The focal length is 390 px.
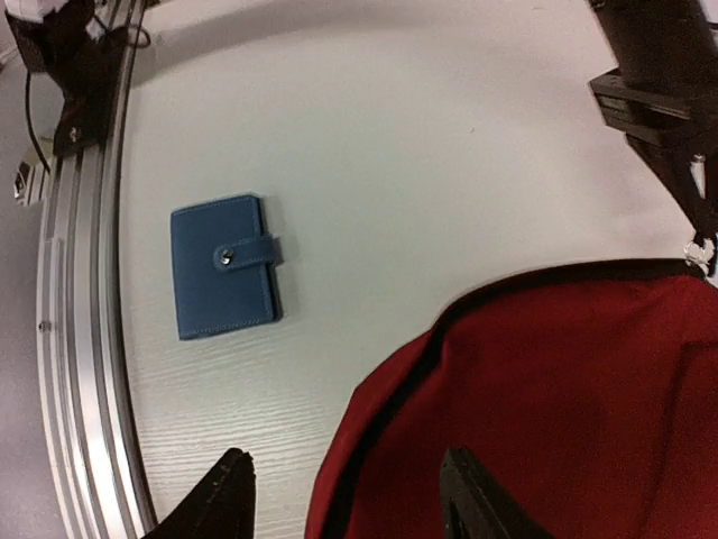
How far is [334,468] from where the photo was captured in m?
0.22

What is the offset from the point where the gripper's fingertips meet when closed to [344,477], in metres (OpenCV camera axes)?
(-0.006, 0.077, 0.122)

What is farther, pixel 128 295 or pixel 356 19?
pixel 356 19

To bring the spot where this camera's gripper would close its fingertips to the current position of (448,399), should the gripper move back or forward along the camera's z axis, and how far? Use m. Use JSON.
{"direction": "forward", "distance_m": 0.136}

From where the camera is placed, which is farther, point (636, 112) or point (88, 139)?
point (88, 139)

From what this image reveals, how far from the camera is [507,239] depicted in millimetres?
290

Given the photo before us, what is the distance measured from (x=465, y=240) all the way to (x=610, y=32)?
0.620ft

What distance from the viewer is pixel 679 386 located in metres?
0.22

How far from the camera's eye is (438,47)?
14.04 inches

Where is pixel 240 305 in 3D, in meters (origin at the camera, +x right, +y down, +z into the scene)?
(-0.079, 0.025, 0.269)

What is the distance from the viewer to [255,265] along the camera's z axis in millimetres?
276

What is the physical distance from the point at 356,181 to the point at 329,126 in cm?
6.3

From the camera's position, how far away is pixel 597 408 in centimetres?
21.8

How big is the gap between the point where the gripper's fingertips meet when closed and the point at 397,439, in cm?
14.2

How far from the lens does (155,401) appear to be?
0.26 m

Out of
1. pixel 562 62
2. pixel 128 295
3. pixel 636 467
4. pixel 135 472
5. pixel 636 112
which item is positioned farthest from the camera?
pixel 562 62

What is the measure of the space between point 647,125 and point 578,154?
0.20m

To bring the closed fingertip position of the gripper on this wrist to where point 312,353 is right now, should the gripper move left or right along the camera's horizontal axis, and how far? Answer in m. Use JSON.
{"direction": "left", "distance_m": 0.030}

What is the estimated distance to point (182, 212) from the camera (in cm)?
28.9

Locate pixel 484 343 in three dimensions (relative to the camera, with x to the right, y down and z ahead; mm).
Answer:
(88, 48, 241)

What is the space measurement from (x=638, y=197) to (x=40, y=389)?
58.2 centimetres

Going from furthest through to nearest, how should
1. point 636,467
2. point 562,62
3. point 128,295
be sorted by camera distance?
point 562,62
point 128,295
point 636,467

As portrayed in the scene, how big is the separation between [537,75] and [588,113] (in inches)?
2.65

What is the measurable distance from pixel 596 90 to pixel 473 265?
157 millimetres

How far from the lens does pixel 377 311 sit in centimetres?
27.8

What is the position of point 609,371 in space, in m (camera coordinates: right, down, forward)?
(0.183, 0.071, 0.225)
